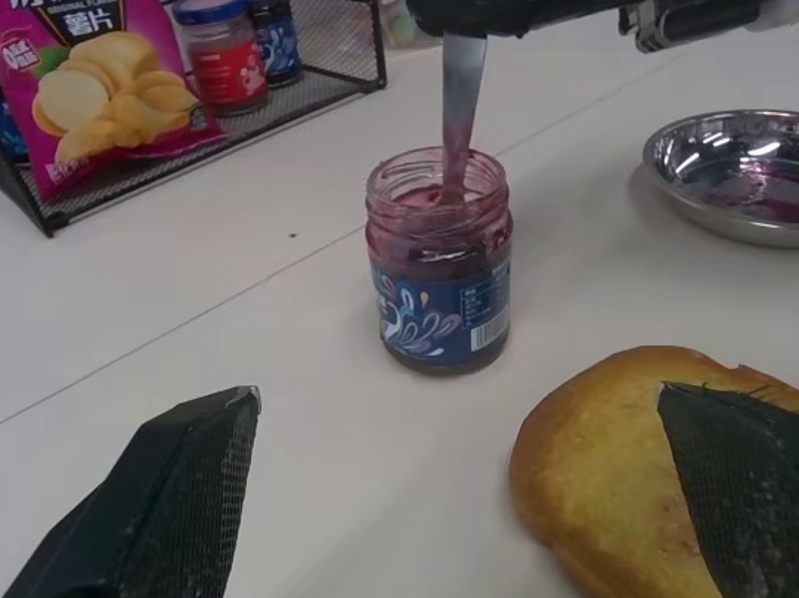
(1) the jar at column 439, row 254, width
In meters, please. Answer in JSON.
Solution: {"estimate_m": 0.052}
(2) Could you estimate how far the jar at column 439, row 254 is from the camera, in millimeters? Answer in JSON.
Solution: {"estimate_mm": 203}
